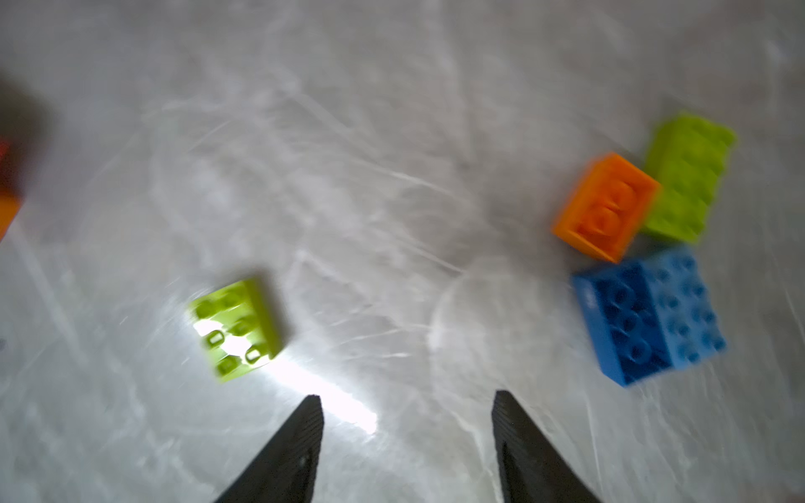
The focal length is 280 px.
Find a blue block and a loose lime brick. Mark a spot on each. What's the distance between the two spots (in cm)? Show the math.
Blue block: pixel (648, 313), depth: about 16.7 cm
Loose lime brick: pixel (237, 328), depth: about 16.0 cm
Gap across the image: about 23.9 cm
Depth gap = 16.7 - 16.0 = 0.7 cm
Distance = sqrt(gap across the image^2 + depth gap^2) = sqrt(23.9^2 + 0.7^2) = 23.9 cm
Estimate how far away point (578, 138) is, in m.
0.179
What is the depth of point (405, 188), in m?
0.178
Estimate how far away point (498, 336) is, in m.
0.185
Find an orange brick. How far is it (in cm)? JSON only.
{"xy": [608, 207], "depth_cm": 16.1}
